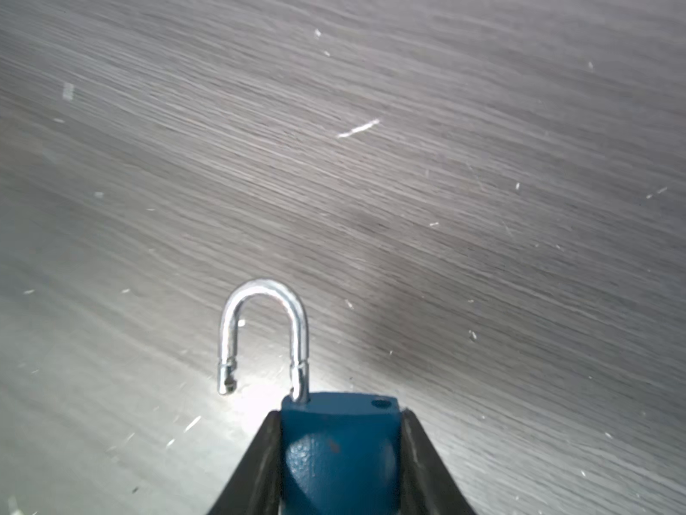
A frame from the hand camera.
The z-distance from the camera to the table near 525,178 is 14.1 centimeters.
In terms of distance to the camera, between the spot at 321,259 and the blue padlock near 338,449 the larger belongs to the spot at 321,259.
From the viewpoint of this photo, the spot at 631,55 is 13.9 centimeters away.
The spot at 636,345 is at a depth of 13.1 centimeters.
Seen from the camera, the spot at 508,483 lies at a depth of 13.4 centimeters.
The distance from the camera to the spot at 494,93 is 14.6 centimeters.
